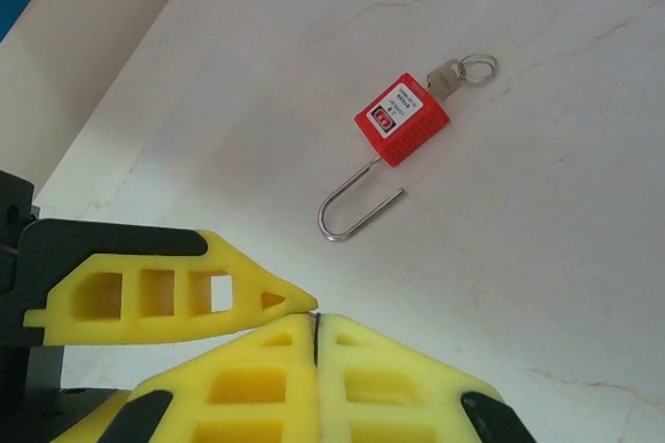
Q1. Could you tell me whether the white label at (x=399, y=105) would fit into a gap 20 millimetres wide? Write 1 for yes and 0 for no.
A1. 0

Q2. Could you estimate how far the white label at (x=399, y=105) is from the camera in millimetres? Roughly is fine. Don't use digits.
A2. two hundred eighty-two millimetres

